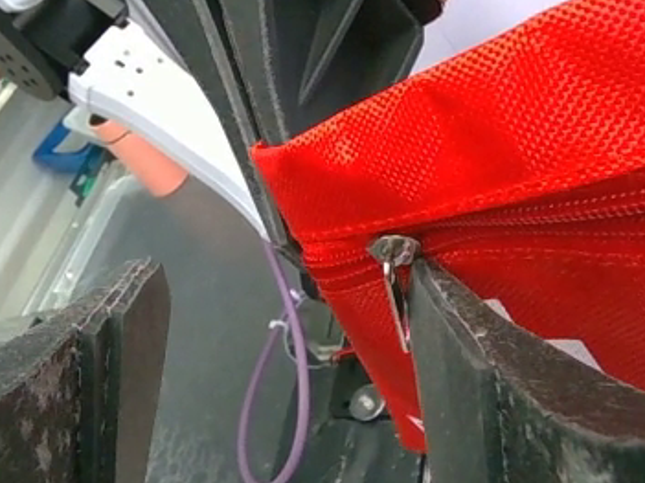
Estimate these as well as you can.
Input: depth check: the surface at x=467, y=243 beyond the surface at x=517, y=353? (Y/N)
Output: Y.
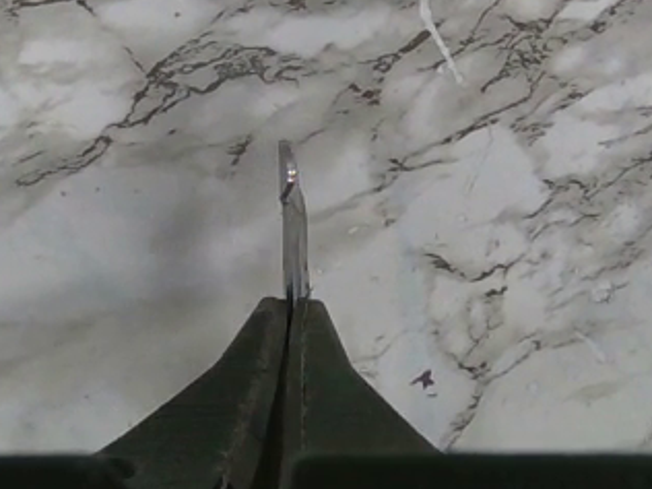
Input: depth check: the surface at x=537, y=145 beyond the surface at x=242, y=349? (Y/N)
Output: Y.
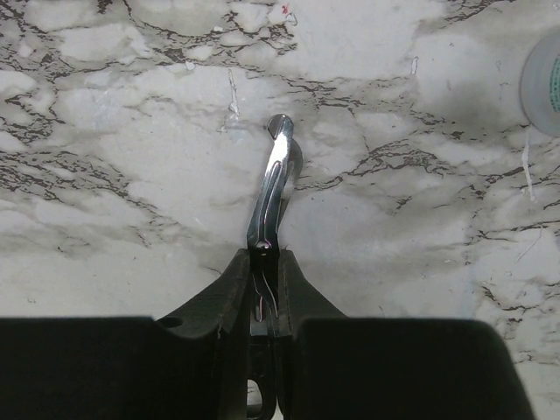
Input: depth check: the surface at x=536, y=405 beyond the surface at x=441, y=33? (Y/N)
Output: Y.
